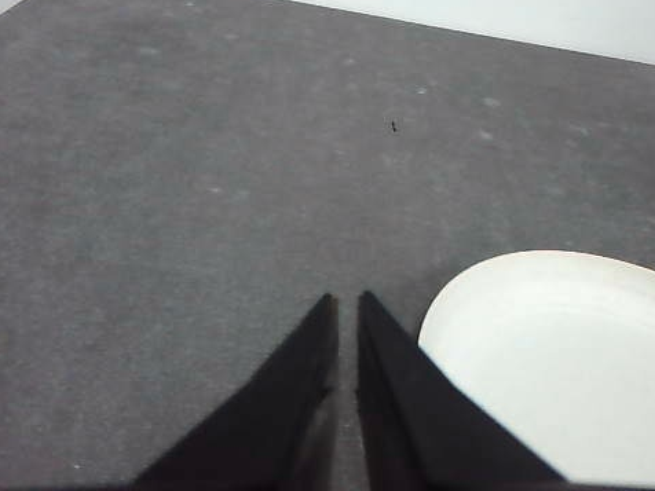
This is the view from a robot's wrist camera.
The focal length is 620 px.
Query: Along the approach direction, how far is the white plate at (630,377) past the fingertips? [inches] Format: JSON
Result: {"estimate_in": 5.5}
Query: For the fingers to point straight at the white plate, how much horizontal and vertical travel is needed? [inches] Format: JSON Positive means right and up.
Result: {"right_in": 5.2, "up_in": -5.1}
